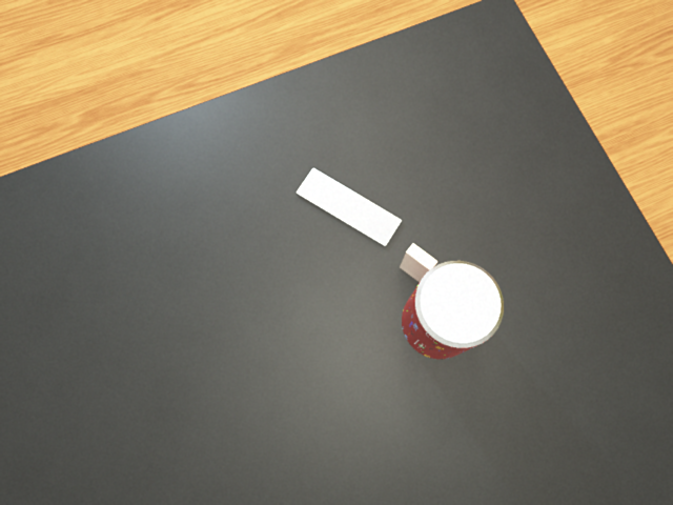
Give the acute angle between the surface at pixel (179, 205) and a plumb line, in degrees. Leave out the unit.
90

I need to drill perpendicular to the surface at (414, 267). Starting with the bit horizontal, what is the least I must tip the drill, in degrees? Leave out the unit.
0

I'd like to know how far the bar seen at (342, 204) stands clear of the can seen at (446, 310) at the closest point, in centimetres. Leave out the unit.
5.8

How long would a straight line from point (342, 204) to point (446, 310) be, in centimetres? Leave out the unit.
18.9

